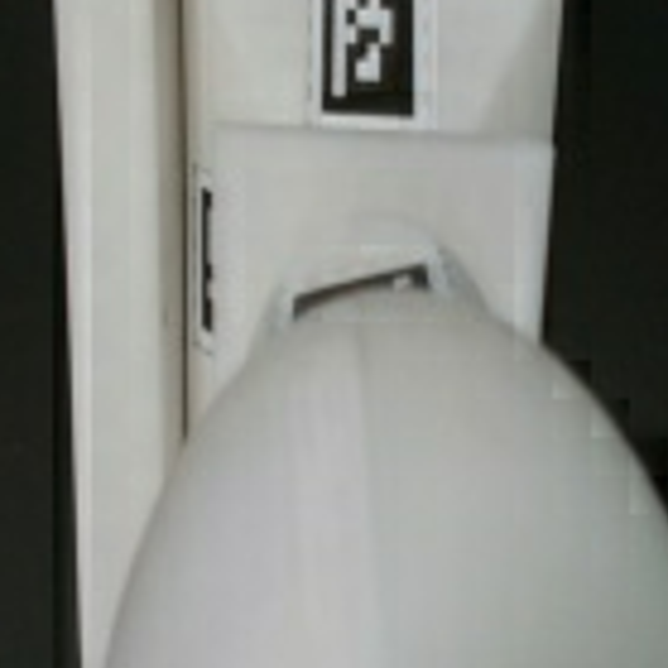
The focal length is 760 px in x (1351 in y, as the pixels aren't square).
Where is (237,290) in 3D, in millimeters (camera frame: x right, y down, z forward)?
(-16, -4, 126)

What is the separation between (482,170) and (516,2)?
0.054 m

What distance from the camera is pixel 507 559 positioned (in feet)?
0.202

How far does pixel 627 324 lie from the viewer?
196 millimetres

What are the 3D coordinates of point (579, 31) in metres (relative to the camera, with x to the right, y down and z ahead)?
(0.058, -0.040, 0.182)

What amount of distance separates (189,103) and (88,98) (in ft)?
0.084

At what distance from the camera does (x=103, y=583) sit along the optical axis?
17.4cm

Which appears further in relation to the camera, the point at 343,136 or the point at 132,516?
the point at 132,516

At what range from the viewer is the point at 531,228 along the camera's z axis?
126mm

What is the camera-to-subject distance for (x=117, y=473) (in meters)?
0.169

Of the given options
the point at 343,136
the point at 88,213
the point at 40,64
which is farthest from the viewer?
the point at 40,64

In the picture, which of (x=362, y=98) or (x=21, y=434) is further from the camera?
(x=21, y=434)

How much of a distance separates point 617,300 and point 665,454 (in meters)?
0.028

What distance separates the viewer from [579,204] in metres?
0.190

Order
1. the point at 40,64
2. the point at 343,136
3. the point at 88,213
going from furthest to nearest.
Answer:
the point at 40,64 → the point at 88,213 → the point at 343,136

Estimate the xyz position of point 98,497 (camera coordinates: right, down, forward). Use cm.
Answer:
(-5.3, 2.1, 17.0)

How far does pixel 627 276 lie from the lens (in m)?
0.194

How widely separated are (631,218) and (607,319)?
15 mm

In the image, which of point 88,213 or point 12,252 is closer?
point 88,213

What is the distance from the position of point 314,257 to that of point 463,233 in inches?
0.98

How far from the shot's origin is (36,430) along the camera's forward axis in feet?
0.655

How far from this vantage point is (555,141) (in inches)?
7.37

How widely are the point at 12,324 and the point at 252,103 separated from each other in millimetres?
75
